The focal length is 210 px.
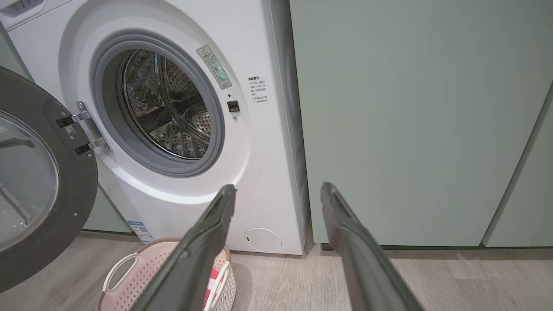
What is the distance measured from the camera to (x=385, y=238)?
1.777ft

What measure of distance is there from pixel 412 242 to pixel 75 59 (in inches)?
35.96

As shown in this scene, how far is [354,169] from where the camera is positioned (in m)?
0.453

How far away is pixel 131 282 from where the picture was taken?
1.808ft

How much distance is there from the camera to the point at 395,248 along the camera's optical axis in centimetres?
59.3

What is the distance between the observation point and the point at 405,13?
30.3 centimetres

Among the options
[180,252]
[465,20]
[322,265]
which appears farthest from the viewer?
[322,265]

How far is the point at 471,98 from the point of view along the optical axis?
346 millimetres

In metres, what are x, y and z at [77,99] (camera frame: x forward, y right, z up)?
(0.511, -0.495, 0.145)

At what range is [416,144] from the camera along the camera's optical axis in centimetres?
40.2

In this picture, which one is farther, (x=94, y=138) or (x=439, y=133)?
(x=94, y=138)

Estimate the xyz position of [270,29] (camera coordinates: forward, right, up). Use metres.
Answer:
(0.346, -0.009, 0.211)

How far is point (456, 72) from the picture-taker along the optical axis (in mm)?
331

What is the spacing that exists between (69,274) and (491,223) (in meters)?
1.340

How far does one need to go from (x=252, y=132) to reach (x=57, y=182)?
46.3 cm

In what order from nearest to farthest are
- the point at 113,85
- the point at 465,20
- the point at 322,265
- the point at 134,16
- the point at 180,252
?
the point at 180,252 → the point at 465,20 → the point at 134,16 → the point at 113,85 → the point at 322,265

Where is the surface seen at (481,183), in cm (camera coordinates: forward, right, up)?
(42.1, 42.4, -5.4)

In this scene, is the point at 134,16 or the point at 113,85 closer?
the point at 134,16

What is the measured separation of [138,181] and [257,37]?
20.94 inches

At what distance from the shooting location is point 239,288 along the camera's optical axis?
603mm

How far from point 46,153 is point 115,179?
18.7 cm

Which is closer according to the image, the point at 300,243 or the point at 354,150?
the point at 354,150

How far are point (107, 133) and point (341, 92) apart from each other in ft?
1.937
